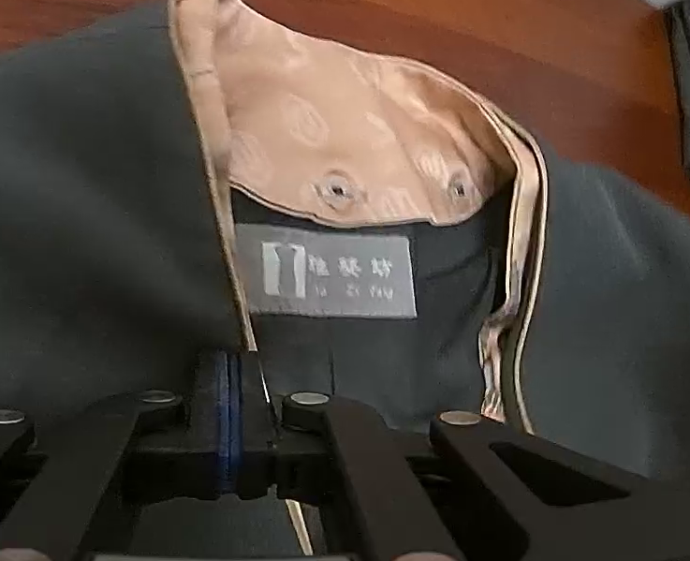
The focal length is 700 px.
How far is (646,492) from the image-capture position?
0.076m

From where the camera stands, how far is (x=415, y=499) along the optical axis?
7.7 centimetres

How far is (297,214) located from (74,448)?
0.114m

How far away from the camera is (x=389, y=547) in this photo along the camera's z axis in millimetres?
68

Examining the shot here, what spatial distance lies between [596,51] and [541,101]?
0.097 m

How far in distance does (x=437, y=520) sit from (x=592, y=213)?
0.604 ft

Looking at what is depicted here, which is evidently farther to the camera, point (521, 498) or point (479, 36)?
point (479, 36)

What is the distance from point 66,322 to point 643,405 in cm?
19.9

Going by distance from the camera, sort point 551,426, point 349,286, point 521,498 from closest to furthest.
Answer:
point 521,498
point 349,286
point 551,426

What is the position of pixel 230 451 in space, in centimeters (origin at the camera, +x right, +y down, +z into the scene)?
(-1.6, 2.5, 9.9)

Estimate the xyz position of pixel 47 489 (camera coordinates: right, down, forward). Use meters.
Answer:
(-0.033, 0.025, 0.073)

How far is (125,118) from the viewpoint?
142 millimetres

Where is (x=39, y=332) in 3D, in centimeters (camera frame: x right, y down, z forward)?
(-5.8, 1.1, 12.5)

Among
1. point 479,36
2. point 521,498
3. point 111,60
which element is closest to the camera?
point 521,498

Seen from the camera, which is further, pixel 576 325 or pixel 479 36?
pixel 479 36

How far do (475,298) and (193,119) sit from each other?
4.41 inches

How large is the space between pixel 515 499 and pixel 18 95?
0.119 meters

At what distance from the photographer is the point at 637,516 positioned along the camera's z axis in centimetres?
7.2

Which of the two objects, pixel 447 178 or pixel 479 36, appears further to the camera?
pixel 479 36

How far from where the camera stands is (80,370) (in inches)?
5.13

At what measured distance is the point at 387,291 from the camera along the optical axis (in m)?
0.201

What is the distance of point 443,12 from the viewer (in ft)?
0.910

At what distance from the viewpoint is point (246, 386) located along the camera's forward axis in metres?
0.126
